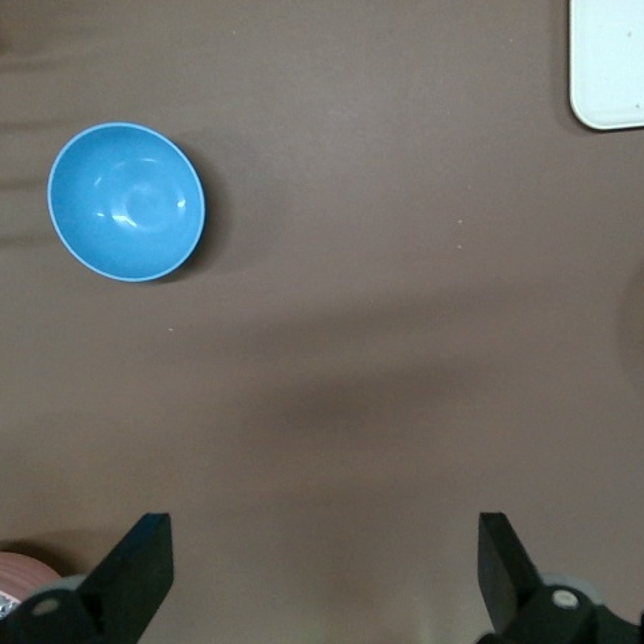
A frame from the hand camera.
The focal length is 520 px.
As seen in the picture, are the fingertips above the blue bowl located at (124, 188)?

No.

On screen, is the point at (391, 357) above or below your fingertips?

Above.

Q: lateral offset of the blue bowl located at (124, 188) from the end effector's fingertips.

211 millimeters left.

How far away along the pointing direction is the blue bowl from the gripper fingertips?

336 millimeters.

